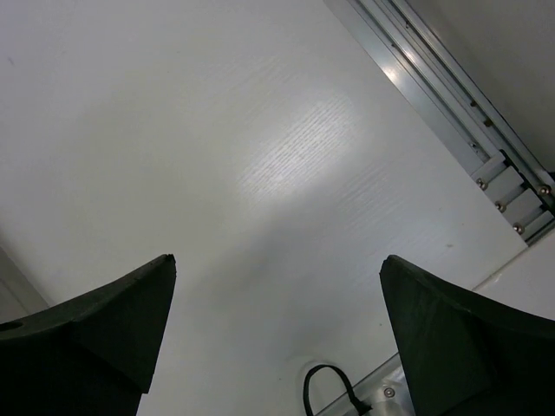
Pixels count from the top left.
the metal rail at (x=442, y=104) range from camera (centimeters):
33.0
distance camera to point (x=199, y=45) (centimeters):
33.0
point (x=528, y=356) distance to camera (centimeters):
6.1
point (x=362, y=192) distance from lens (centimeters):
33.2
